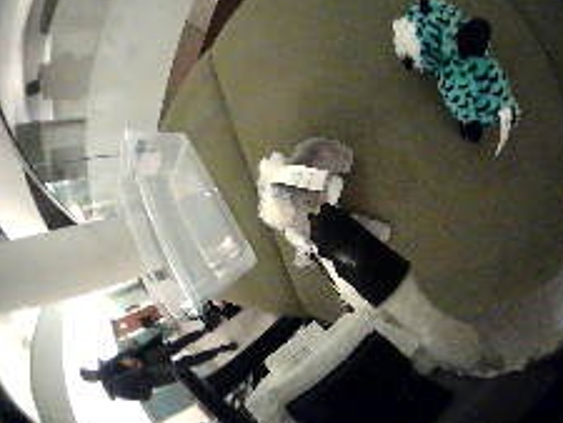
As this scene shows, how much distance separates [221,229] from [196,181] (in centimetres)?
13.0

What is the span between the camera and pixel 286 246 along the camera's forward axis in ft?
1.254

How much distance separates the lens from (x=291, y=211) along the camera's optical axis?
188mm

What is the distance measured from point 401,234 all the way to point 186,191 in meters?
0.406

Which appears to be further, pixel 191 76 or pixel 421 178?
pixel 191 76

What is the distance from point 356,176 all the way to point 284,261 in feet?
0.779

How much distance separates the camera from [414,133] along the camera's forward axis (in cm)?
18.9

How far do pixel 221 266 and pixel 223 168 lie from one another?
224mm

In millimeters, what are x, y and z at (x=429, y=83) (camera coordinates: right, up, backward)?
(179, 141, -154)

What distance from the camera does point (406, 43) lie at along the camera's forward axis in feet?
0.357

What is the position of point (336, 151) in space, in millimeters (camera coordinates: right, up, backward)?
(65, 68, -207)

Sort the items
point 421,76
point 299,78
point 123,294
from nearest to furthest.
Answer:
point 421,76, point 299,78, point 123,294

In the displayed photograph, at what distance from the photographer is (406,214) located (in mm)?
224

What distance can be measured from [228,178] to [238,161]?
0.191 feet

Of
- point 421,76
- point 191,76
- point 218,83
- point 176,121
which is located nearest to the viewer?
point 421,76

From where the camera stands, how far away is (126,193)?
528mm

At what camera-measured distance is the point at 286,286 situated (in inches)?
16.46

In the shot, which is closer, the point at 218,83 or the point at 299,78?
the point at 299,78

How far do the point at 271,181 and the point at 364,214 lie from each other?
0.144 metres

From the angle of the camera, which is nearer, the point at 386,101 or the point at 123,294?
the point at 386,101

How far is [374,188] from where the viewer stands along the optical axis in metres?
0.238

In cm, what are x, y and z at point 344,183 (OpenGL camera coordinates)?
(8.9, 3.7, -26.1)

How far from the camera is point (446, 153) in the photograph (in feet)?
0.569
